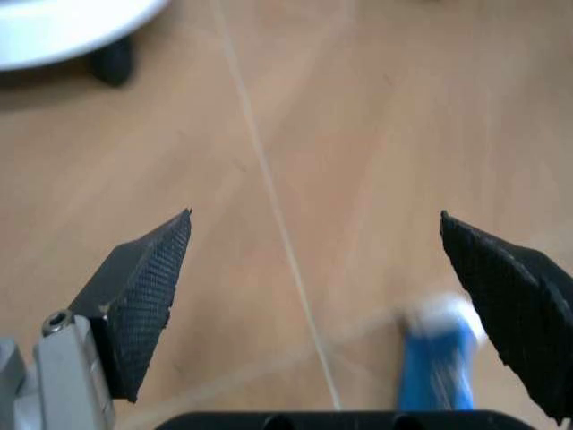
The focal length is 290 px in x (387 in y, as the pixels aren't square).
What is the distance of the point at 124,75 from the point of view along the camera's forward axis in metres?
0.387

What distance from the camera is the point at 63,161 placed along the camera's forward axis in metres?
0.319

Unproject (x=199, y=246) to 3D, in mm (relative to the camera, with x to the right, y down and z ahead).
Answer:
(-82, 21, 283)

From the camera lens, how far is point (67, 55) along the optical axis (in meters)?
0.358

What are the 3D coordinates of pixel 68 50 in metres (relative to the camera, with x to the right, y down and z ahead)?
(-0.268, -0.156, 0.356)

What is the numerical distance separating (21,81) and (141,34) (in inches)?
6.30

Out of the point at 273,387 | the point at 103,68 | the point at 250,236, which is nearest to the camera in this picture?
the point at 273,387

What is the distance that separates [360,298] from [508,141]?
304mm

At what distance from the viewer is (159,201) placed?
11.97 inches

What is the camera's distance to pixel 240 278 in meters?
0.272

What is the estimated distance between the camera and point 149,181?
0.315 meters

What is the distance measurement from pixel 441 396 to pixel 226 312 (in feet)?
0.609

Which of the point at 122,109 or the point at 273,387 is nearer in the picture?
the point at 273,387

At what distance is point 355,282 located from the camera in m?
0.281

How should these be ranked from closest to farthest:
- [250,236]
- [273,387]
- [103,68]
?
[273,387]
[250,236]
[103,68]

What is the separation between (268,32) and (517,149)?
38.7 centimetres

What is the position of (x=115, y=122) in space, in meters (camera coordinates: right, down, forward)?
(-0.206, -0.088, 0.352)

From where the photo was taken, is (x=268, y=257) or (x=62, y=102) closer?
(x=268, y=257)

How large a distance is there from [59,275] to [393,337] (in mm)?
305

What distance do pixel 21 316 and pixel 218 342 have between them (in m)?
0.166

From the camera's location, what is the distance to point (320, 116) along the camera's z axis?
1.261ft

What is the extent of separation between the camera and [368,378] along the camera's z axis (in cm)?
24.1

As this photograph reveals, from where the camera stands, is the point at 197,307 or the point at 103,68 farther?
the point at 103,68
